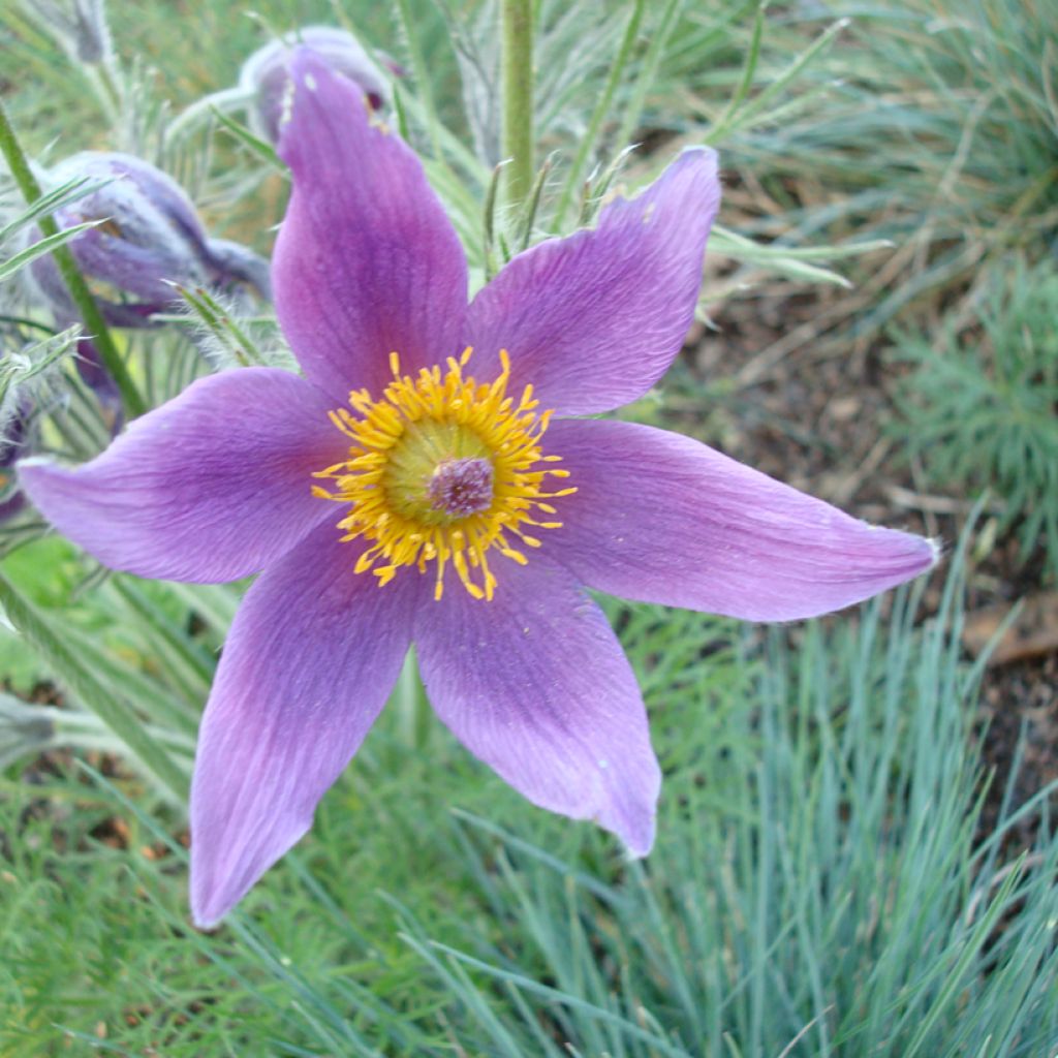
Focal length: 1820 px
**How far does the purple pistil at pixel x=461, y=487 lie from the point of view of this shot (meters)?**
0.16 m.

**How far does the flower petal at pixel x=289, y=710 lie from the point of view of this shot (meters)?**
0.16 m.

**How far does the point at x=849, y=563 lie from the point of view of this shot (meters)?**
0.16 m.

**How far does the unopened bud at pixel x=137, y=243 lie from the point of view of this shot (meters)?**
0.17 m.

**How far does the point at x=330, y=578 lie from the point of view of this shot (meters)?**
0.16 m.

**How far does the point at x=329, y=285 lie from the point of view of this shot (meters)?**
0.16 m.

